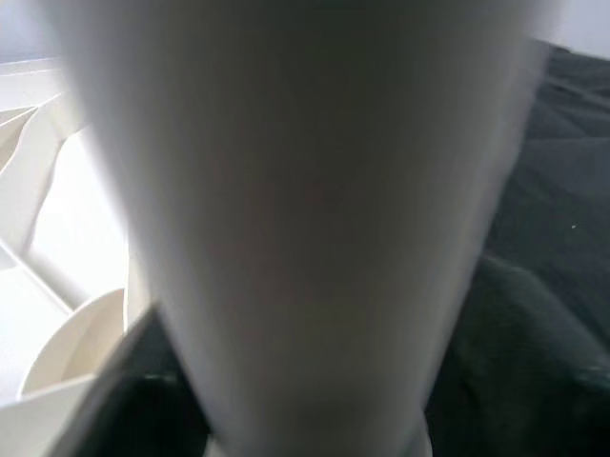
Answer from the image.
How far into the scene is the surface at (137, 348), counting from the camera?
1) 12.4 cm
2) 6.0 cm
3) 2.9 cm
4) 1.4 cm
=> 2)
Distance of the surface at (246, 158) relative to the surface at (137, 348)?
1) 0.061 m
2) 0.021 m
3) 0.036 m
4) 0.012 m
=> 3)
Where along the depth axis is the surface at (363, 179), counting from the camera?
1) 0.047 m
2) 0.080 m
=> 1)
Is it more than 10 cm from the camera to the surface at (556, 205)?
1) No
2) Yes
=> 2)
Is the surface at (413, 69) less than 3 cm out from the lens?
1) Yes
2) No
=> 2)
